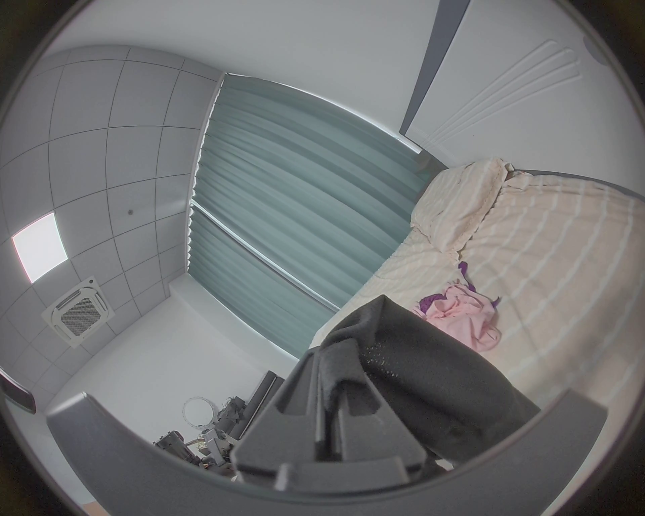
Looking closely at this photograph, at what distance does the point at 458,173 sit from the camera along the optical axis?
24.80 inches

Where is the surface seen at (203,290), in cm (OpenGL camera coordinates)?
(-225.3, -60.8, -287.9)

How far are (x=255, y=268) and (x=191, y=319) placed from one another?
184.9 cm

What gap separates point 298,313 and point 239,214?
1.517 m

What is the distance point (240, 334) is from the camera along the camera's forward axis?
2682 mm

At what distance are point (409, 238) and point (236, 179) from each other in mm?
1879

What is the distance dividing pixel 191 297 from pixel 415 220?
3526mm

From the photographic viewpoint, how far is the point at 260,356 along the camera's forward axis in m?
2.584

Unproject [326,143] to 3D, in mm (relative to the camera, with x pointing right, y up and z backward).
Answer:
(43, 1013, -1368)

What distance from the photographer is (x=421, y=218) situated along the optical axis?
2.810ft

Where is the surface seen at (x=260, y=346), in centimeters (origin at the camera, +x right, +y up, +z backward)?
(-105.8, -151.1, -269.6)

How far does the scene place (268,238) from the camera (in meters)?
1.971

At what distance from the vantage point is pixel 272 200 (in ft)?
5.765

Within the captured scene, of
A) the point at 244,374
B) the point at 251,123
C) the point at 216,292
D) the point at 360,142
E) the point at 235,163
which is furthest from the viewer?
the point at 216,292

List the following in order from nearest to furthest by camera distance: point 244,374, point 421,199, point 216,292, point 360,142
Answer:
point 421,199, point 360,142, point 244,374, point 216,292

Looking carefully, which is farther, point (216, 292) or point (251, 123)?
point (216, 292)

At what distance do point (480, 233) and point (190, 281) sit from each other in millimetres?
3938

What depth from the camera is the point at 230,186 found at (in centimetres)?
184.0

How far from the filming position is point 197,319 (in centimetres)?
263.8

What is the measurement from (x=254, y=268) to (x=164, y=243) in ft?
5.055

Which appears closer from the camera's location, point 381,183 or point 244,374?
point 381,183

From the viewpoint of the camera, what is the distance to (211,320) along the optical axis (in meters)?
2.582

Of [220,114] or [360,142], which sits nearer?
[360,142]
